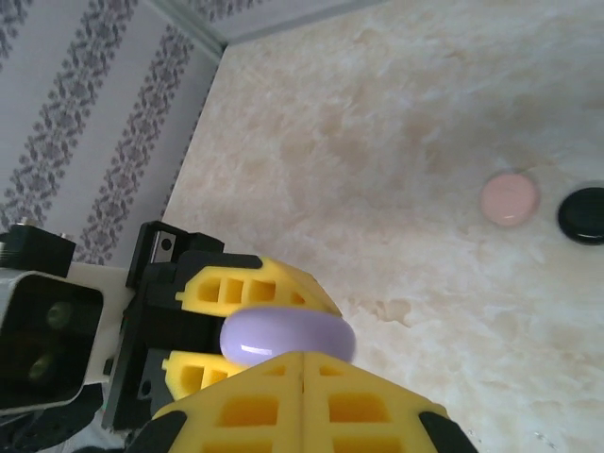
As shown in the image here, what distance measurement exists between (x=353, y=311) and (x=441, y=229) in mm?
132

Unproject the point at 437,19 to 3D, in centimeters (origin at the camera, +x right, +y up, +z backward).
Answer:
(17.4, 27.1, -47.2)

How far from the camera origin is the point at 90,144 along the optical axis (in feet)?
2.24

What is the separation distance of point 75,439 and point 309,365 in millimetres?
816

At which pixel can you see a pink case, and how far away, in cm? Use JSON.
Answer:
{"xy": [511, 198], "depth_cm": 33.8}

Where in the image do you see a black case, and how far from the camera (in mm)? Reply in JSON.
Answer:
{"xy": [585, 215], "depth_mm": 299}

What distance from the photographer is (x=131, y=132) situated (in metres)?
0.73

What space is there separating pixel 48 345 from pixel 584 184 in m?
0.40

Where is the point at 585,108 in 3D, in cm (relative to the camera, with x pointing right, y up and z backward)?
(26.3, 11.4, -34.0)

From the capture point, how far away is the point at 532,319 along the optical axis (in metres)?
0.32

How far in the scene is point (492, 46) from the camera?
415 millimetres

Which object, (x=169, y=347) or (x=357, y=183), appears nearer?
(x=169, y=347)

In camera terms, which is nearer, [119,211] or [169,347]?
[169,347]

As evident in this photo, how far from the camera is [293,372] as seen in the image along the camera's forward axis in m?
0.08

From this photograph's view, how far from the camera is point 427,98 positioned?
1.465ft

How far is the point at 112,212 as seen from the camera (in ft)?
2.39

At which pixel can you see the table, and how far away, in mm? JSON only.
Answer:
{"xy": [377, 142], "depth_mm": 472}

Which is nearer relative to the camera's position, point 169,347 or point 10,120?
point 169,347

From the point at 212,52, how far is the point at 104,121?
0.963 ft

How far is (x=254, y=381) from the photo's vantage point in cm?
7.4
